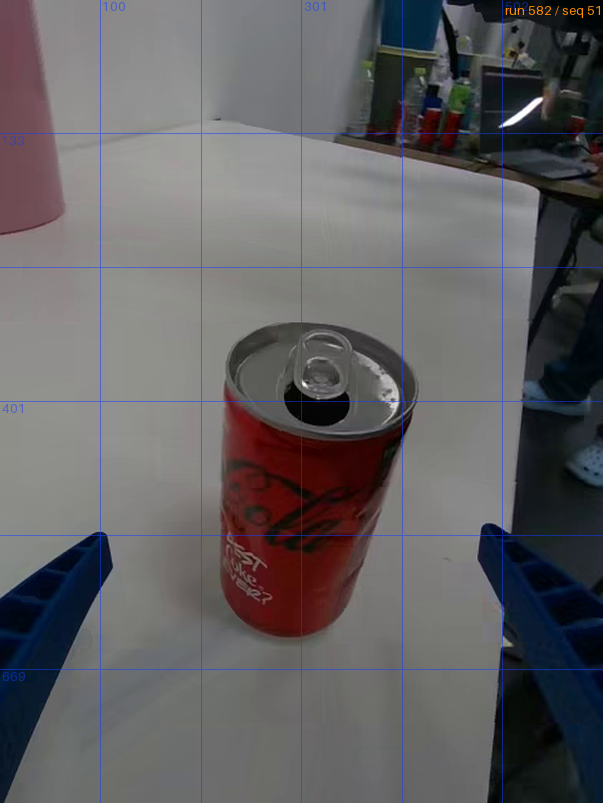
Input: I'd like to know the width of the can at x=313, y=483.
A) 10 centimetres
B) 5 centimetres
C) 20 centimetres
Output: B
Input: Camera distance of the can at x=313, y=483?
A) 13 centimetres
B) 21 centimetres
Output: A
